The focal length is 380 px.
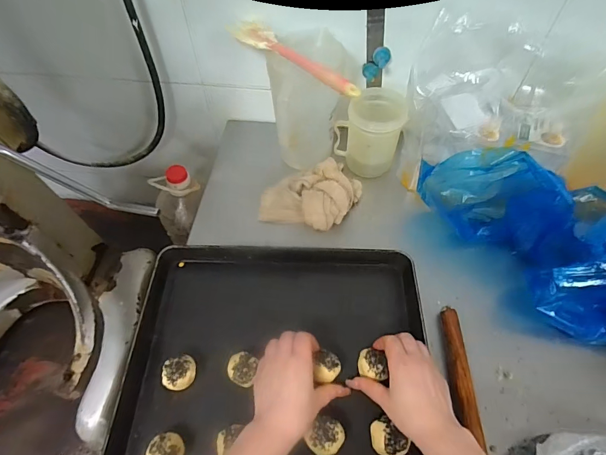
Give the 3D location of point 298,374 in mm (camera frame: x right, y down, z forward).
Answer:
(-5, 174, 447)

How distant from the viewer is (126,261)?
2.963 feet

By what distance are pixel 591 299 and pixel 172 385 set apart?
58.4 cm

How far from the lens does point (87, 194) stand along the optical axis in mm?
626

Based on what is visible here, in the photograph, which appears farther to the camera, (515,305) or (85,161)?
(85,161)

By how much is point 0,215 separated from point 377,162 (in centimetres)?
64.1

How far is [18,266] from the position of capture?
29.20 inches

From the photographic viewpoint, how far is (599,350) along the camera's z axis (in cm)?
52.8

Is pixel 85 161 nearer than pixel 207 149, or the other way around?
pixel 85 161

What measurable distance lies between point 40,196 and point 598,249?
901mm

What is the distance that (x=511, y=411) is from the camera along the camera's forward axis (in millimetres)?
492

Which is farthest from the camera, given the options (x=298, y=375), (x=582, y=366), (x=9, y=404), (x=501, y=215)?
(x=9, y=404)

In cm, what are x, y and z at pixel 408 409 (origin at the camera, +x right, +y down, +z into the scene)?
(11.7, 20.2, 41.9)

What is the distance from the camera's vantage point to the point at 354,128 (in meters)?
0.659

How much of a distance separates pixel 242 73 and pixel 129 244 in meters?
0.502

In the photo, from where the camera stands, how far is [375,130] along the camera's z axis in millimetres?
647

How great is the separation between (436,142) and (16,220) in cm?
72.4

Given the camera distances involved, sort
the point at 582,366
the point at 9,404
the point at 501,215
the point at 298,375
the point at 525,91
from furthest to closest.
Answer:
the point at 9,404
the point at 525,91
the point at 501,215
the point at 582,366
the point at 298,375

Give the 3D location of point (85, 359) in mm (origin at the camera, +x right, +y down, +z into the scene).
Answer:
(-376, 228, 650)

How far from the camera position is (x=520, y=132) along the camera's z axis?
1.881ft

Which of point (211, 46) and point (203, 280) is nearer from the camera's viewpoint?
point (203, 280)

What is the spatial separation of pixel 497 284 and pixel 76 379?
703 mm

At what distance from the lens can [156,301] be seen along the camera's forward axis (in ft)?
1.870
